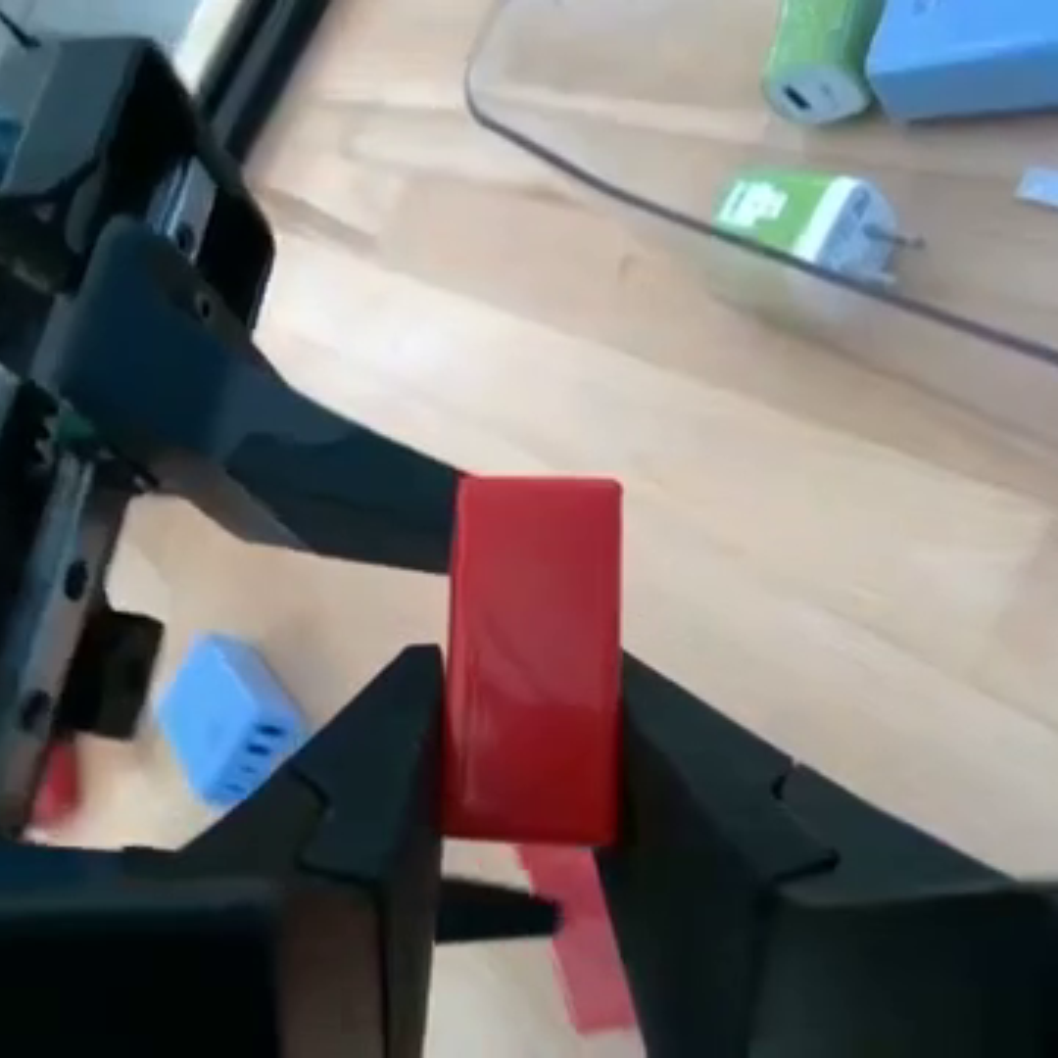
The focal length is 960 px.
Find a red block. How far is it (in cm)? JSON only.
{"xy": [536, 656], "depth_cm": 9.1}
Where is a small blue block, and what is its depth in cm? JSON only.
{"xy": [974, 57], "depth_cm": 24.8}
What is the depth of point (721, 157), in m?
0.33
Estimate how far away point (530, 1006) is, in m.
0.28
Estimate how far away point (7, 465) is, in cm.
14.3
